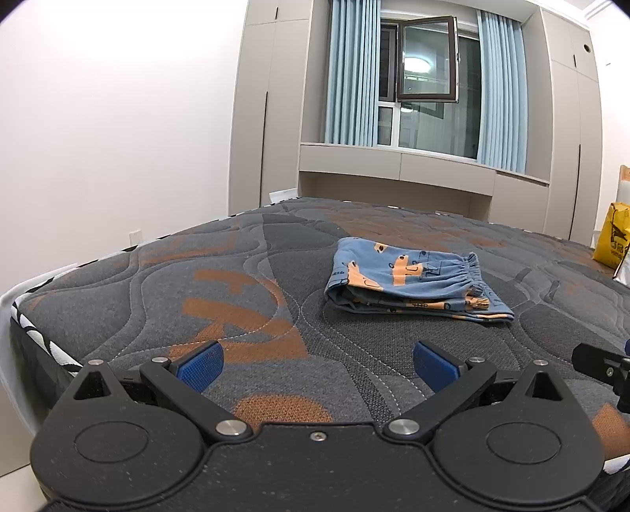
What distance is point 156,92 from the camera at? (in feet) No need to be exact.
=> 4 ft
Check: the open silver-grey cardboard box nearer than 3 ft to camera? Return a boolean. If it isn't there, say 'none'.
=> none
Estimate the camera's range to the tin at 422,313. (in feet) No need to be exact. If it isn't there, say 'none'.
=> none
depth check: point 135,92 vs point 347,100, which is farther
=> Point 347,100
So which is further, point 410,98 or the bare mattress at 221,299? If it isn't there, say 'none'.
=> Point 410,98
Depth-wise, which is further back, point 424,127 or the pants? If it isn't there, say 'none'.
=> Point 424,127
